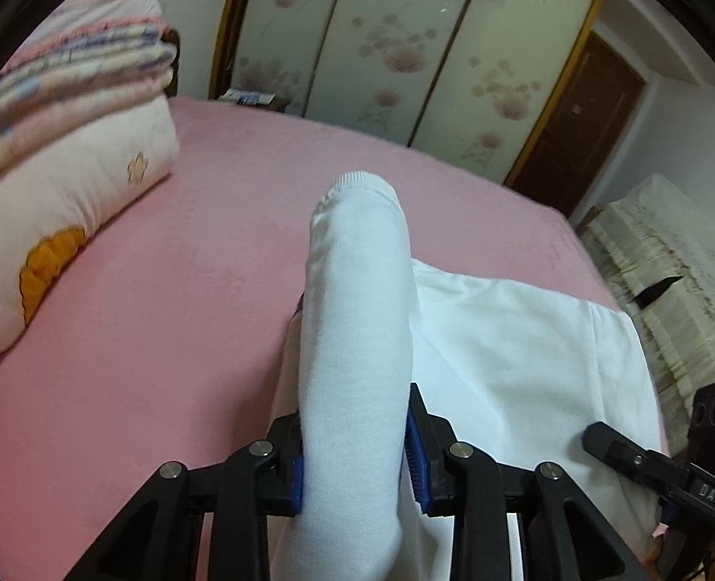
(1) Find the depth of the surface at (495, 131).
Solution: 156.2 centimeters from the camera.
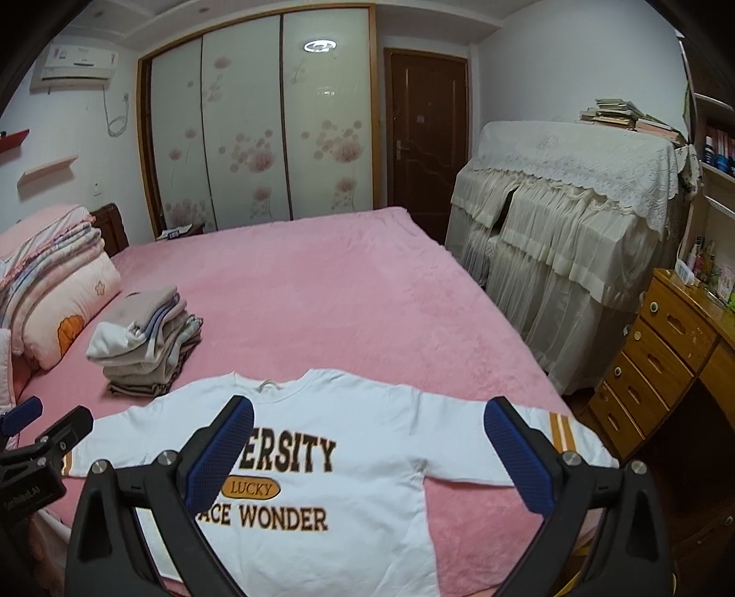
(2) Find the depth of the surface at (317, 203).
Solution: 219.4 centimeters from the camera.
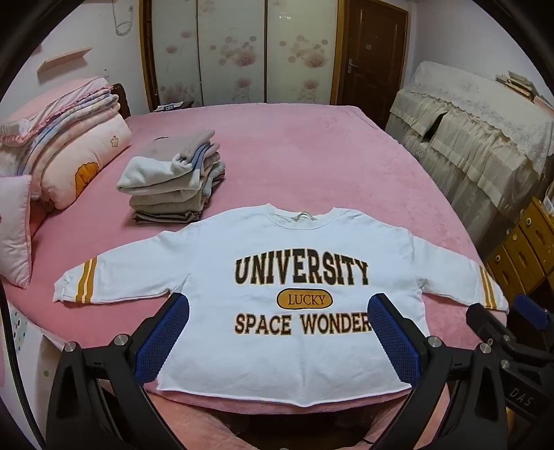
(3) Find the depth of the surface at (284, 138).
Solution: 88.1 centimeters from the camera.
